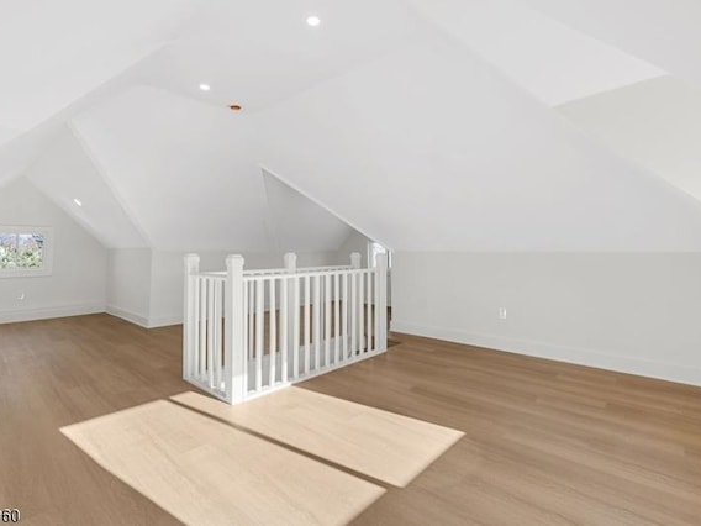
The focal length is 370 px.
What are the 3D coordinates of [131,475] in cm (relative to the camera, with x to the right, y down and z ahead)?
(-107, 104, 178)

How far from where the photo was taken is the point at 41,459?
1912mm

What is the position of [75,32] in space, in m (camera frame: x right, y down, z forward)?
(-1.16, -0.97, 1.54)

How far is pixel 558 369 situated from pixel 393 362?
5.11 ft

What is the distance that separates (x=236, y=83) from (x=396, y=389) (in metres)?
2.86

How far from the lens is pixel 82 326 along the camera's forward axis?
5.41m

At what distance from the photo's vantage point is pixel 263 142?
13.7 feet

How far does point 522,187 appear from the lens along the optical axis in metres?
3.14

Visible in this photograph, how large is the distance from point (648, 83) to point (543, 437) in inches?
80.0

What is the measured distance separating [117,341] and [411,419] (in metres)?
3.88

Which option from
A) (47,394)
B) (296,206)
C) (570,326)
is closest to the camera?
(47,394)

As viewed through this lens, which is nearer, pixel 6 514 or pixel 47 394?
pixel 6 514

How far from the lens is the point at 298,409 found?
258 centimetres

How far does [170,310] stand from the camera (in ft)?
18.2

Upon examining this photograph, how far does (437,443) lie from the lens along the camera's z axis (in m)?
2.10

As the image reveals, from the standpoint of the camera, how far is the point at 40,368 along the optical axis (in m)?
3.46

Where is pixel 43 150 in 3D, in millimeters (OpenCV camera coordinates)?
(-3584, -1320, 4265)

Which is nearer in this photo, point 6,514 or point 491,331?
point 6,514

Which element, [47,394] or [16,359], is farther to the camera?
[16,359]

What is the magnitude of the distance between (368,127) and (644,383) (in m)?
3.24

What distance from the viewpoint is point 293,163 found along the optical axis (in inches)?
169

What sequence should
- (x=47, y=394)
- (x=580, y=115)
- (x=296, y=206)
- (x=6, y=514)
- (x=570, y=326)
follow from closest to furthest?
(x=6, y=514), (x=580, y=115), (x=47, y=394), (x=570, y=326), (x=296, y=206)

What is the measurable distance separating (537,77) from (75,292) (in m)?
7.44
